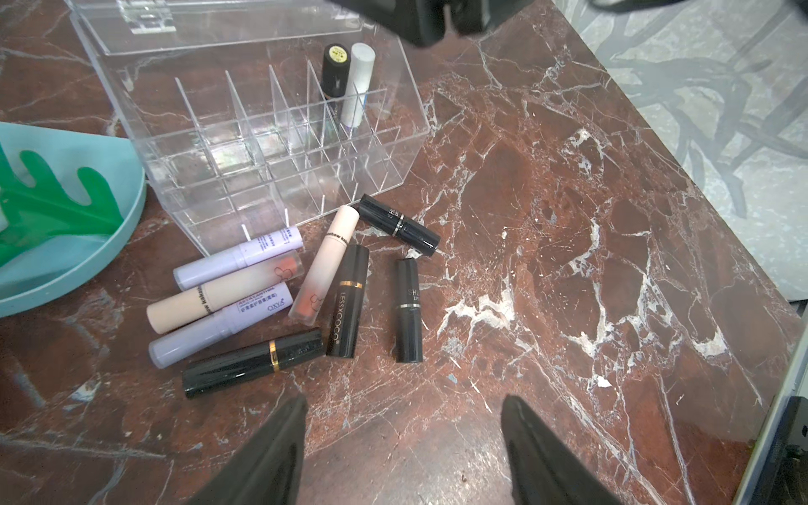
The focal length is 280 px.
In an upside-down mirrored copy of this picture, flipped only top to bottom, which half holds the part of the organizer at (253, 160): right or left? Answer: Left
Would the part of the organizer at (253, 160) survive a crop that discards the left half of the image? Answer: No
